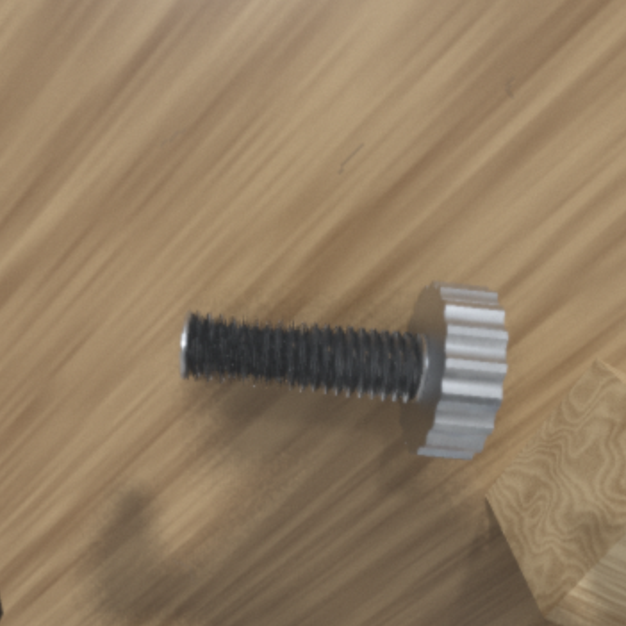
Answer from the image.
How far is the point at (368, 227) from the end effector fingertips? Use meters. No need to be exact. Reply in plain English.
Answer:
Straight-line range from the fingertips to the point at (368, 227): 0.09 m.
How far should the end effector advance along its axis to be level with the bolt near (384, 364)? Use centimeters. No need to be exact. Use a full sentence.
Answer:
The along-axis distance from the fingertips to the bolt near (384, 364) works out to 6 cm.
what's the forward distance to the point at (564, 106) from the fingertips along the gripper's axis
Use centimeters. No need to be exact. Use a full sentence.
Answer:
For the fingertips to be even with the point at (564, 106), the arm must advance 8 cm.
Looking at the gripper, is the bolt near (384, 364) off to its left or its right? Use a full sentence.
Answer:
Relative to my fingers, the bolt near (384, 364) is on my right.
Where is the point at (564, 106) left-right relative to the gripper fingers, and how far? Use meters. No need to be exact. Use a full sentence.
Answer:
The side offset from the fingertips to the point at (564, 106) works out to 0.05 m to the right.
